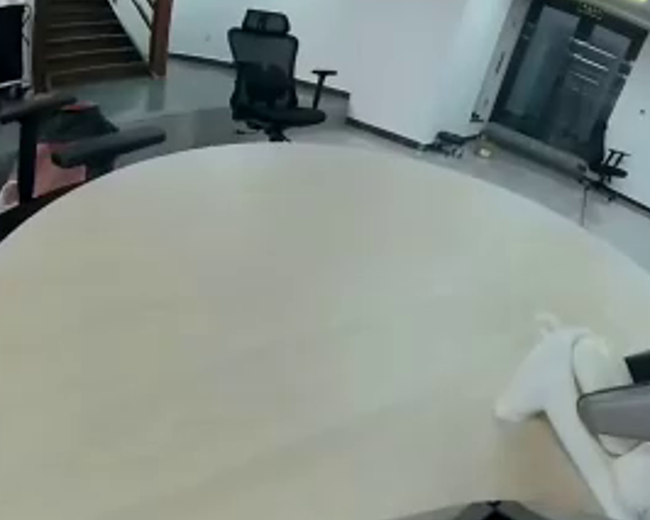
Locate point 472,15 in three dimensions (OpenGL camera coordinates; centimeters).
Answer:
(134.5, 272.0, -355.2)

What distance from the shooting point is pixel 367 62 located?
4.20m

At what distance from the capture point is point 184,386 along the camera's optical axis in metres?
0.26

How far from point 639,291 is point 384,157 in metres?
0.57

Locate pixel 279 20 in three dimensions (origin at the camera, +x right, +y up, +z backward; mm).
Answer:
(-437, 1762, -2744)

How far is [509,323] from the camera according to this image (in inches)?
13.70

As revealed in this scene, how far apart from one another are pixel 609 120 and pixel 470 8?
9.599 ft

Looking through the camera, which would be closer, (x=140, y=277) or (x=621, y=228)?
(x=140, y=277)

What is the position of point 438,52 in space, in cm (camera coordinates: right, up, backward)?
(103.6, 225.3, -369.1)

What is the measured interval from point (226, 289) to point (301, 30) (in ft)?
16.75

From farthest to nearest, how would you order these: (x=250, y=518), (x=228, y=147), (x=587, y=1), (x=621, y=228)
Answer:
1. (x=587, y=1)
2. (x=621, y=228)
3. (x=228, y=147)
4. (x=250, y=518)

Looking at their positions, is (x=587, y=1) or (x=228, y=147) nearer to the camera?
(x=228, y=147)

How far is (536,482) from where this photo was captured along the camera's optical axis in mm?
189

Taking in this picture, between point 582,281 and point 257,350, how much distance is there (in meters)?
0.45

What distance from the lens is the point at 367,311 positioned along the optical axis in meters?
0.34

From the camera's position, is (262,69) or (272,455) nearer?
(272,455)

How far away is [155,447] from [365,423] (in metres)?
0.13

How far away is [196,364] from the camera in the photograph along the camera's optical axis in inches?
10.86

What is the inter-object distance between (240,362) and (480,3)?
182.64 inches

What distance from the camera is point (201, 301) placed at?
33.7cm

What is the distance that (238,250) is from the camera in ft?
1.36

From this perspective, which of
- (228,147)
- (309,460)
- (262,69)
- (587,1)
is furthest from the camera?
(587,1)

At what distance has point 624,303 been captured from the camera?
0.41 m
